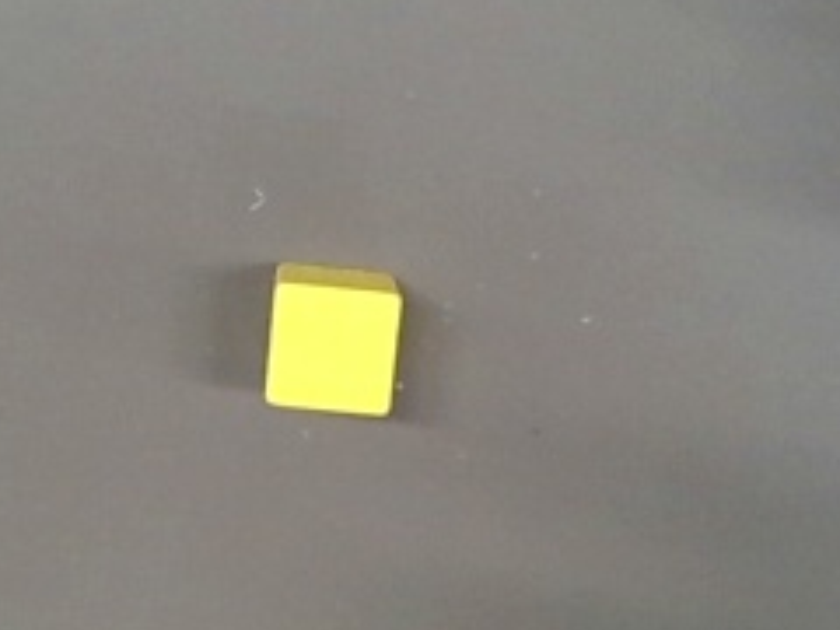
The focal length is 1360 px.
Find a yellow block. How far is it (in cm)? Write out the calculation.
Location: (337, 316)
Opposite edges: (327, 411), (341, 272)
Apparent size = sqrt((341 - 327)^2 + (411 - 272)^2) = 140 px
Physical size: about 5.5 cm
Distance = focal length * physical size / apparent size = 1360 * 5.5 / 140 = 53.4 cm
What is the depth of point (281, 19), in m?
0.561
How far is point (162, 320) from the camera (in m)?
0.583
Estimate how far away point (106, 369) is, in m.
0.588
